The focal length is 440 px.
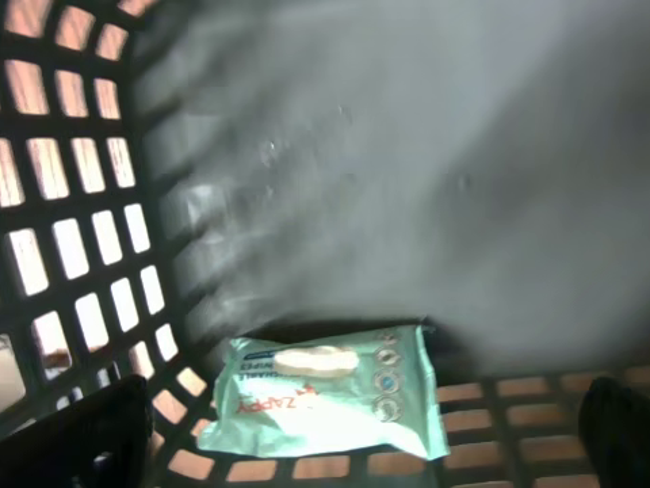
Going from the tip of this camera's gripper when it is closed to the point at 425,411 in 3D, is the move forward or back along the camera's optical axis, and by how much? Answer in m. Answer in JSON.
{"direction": "forward", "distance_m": 0.114}

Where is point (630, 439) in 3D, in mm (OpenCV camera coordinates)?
(54, 34, 72)

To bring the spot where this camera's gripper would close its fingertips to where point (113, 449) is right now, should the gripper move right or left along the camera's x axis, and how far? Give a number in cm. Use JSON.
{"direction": "left", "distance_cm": 4.8}

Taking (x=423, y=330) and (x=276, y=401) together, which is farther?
(x=423, y=330)

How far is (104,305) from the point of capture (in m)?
0.219

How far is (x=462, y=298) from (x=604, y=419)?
6.82 inches

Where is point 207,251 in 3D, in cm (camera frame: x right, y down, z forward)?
(-6.9, 0.4, 26.9)

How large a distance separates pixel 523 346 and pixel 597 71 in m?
0.157

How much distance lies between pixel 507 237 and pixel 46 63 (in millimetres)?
237

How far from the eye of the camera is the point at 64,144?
20.5 centimetres

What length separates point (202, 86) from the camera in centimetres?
24.7

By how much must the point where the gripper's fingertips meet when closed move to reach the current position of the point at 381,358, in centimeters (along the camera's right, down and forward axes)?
(2.2, 2.6, 13.5)

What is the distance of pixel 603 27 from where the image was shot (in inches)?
8.33

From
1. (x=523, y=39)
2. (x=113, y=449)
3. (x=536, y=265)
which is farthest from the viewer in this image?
(x=536, y=265)

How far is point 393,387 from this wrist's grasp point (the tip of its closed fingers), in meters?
0.129

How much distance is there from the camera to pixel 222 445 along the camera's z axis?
21.8 cm

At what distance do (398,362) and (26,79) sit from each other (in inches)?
8.21

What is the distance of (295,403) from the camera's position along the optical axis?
217 millimetres

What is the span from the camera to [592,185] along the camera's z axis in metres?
0.228

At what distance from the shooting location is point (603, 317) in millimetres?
241

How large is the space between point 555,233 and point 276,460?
19.0 centimetres

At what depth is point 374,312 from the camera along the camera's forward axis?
26.2 centimetres

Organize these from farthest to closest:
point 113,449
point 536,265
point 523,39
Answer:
1. point 536,265
2. point 523,39
3. point 113,449

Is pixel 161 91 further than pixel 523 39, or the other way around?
pixel 161 91

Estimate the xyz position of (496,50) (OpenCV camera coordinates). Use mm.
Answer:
(90, -101, 222)

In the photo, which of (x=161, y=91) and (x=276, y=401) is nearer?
(x=276, y=401)

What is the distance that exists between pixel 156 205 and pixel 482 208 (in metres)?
0.185
